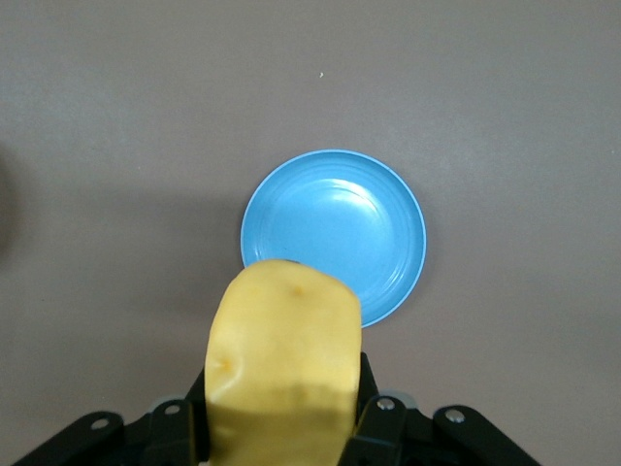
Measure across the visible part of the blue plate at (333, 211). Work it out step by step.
True size ≈ 19.3 cm
Edges: (259, 186), (420, 270)
Size in pixels = √((420 − 259)² + (270 − 186)²) = 182 px
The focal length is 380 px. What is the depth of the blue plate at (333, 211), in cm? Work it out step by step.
Depth = focal length × true size ÷ size in pixels = 380 × 19.3 ÷ 182 = 40.3 cm
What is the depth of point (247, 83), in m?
0.406
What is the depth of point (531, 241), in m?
0.404
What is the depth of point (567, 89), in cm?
38.1
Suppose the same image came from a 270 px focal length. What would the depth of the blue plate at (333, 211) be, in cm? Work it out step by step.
Depth = focal length × true size ÷ size in pixels = 270 × 19.3 ÷ 182 = 28.6 cm
